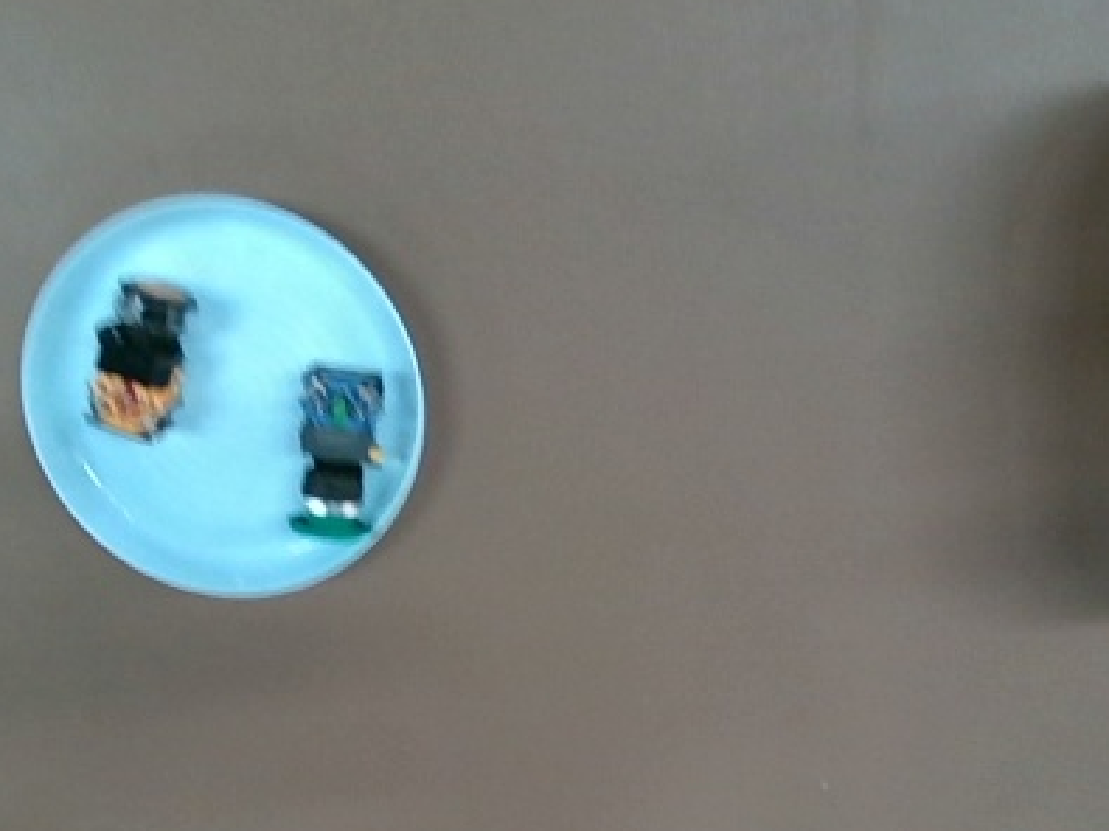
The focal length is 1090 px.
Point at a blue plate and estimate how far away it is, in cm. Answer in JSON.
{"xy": [189, 503], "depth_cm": 52.9}
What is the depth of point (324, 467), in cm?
50.0
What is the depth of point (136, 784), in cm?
58.3
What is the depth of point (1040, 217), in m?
0.488
